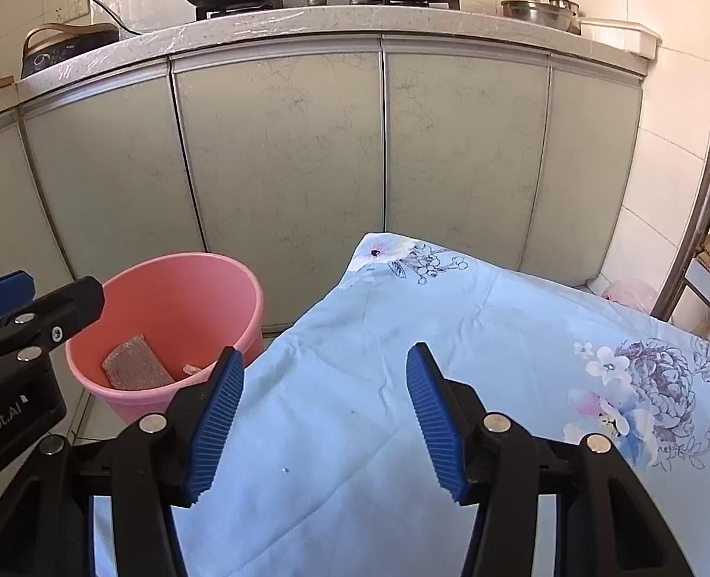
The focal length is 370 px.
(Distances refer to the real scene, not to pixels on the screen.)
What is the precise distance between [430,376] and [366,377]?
0.19m

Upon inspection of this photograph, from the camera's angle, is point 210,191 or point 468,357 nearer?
point 468,357

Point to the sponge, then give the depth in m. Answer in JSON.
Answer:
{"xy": [137, 363], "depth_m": 0.399}

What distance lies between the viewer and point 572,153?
0.76 m

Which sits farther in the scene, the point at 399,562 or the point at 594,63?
the point at 594,63

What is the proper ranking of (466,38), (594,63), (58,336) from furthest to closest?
(594,63)
(466,38)
(58,336)

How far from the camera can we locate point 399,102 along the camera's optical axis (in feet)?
2.09

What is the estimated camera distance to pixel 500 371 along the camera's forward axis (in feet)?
0.96

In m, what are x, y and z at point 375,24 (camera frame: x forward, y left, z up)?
(0.525, -0.047, 0.463)

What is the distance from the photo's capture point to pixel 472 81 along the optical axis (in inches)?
24.70

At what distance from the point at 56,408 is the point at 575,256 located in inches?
46.87

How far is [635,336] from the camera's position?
0.935 ft

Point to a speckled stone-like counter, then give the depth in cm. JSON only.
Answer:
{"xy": [324, 24], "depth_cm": 51.2}

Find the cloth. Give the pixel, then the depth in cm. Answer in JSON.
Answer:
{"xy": [531, 361], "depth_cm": 29.6}

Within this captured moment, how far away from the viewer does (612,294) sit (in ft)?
2.71

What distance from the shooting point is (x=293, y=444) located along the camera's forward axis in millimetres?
244

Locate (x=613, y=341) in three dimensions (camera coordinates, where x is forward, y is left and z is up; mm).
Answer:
(296, -258, -57)

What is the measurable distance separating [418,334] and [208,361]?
0.33 meters

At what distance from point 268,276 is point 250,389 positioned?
57.6 centimetres

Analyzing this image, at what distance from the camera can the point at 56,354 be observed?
0.63m
